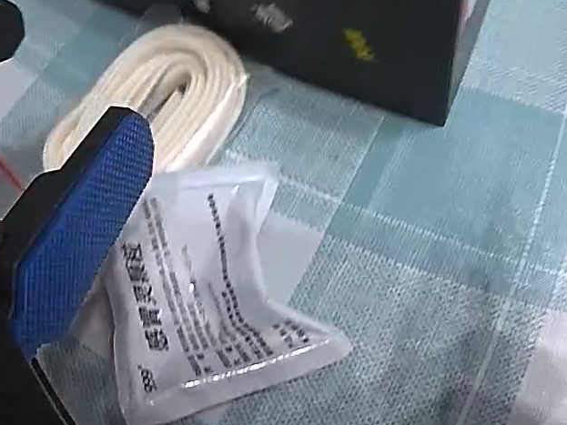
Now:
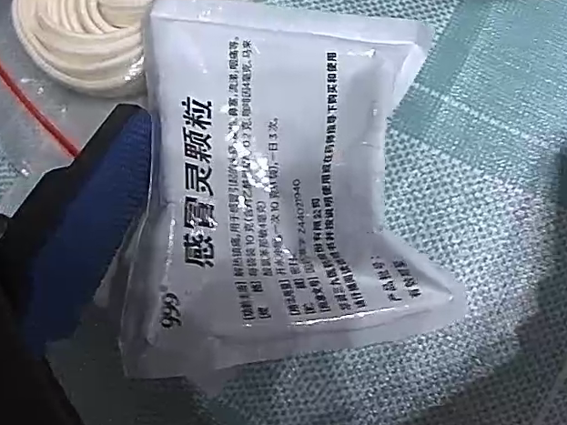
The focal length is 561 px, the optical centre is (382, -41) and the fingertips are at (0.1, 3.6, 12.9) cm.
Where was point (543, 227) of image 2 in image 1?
[444, 298]
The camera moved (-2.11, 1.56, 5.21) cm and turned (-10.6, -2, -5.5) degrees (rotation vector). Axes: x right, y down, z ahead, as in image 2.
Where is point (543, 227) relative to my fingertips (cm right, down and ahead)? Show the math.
Match in image 1: (444, 298)
Lens distortion: too large to triangulate
Depth by eye ≈ 11.4 cm
Right of the camera ≈ 3.7 cm
Down from the camera ≈ 6.2 cm
From the fingertips = (right, down, depth) - fingertips = (3.7, 6.2, 11.4) - (0.1, 3.6, 12.9) = (3.6, 2.6, -1.5) cm
Between the fingers? no
